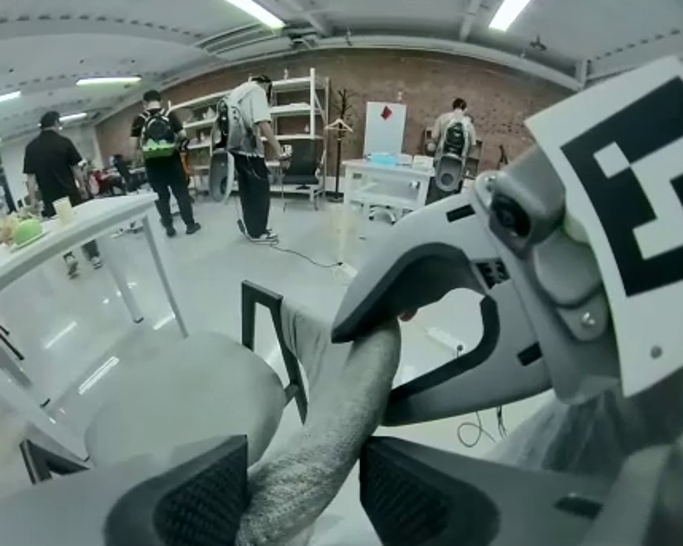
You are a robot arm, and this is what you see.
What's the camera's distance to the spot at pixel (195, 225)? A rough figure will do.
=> 8 feet
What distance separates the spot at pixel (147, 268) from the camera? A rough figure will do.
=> 6 feet
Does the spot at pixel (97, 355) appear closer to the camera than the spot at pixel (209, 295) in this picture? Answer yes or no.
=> Yes
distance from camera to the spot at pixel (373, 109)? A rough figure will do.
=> 10 feet
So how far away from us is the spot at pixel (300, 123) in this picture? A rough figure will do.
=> 12 feet
